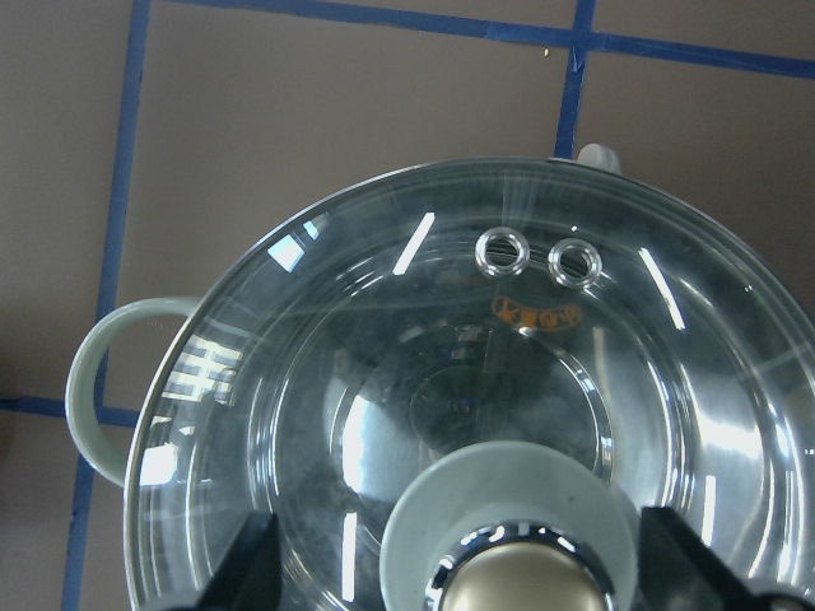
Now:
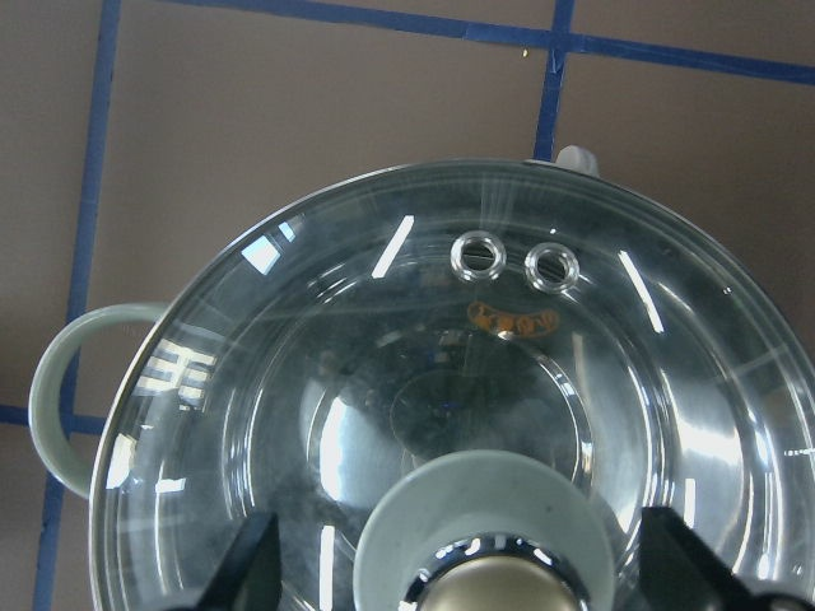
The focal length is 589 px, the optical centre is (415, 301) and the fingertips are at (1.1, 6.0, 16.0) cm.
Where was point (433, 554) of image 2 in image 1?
[458, 541]
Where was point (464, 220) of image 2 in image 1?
[486, 217]
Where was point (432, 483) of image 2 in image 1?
[456, 472]
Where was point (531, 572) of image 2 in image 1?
[554, 558]
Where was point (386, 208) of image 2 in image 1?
[408, 205]
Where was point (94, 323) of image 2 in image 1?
[126, 318]
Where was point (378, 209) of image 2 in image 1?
[400, 207]
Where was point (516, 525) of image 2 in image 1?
[539, 513]
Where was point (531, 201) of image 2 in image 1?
[553, 198]
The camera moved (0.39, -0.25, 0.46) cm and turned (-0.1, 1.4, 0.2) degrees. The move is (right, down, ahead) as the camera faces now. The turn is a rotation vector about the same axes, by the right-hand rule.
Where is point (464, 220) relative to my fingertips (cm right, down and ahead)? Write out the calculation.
Same point in image 1: (486, 217)
Lens distortion: small
Corrected for the turn = (486, 217) rotated by (0.1, -1.4, -0.2) degrees = (471, 216)
Parallax in x = 471 - 464 = 7 px, too small to triangulate
Depth ≈ 20.1 cm
Right of the camera = (x - centre x) · depth / focal length = (464 - 415) · 20.1 / 589 = 1.7 cm
Down from the camera = (y - centre y) · depth / focal length = (220 - 301) · 20.1 / 589 = -2.8 cm
From the fingertips = (right, down, depth) - fingertips = (1.7, -2.8, 20.1) - (1.1, 6.0, 16.0) = (0.6, -8.8, 4.1) cm
Between the fingers? no
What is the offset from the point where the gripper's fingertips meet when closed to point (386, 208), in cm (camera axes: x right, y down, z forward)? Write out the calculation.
Same point in image 1: (408, 205)
Lens distortion: small
Corrected for the turn = (408, 205) rotated by (0.1, -1.4, -0.2) degrees = (393, 204)
Parallax in x = 393 - 386 = 7 px, too small to triangulate
Depth ≈ 19.4 cm
Right of the camera = (x - centre x) · depth / focal length = (386 - 415) · 19.4 / 589 = -1.0 cm
Down from the camera = (y - centre y) · depth / focal length = (208 - 301) · 19.4 / 589 = -3.1 cm
From the fingertips = (right, down, depth) - fingertips = (-1.0, -3.1, 19.4) - (1.1, 6.0, 16.0) = (-2.1, -9.1, 3.4) cm
Between the fingers? no
